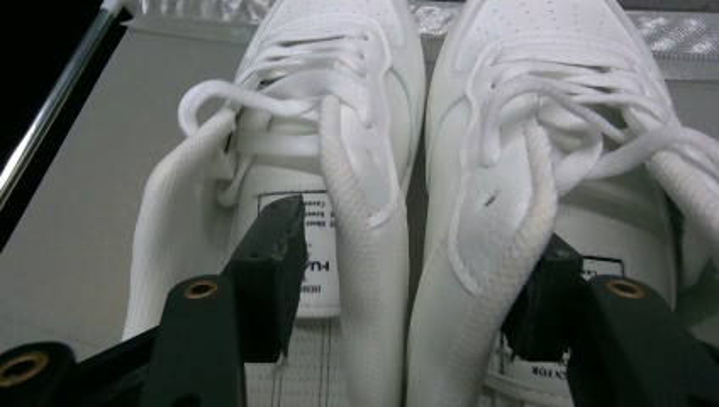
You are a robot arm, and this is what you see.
- lens-to-pixel (187,387) distance: 49 mm.
- d(pixel (557,268), pixel (187,387)): 68 mm.
- pixel (557,268) distance from viewpoint: 74 mm.
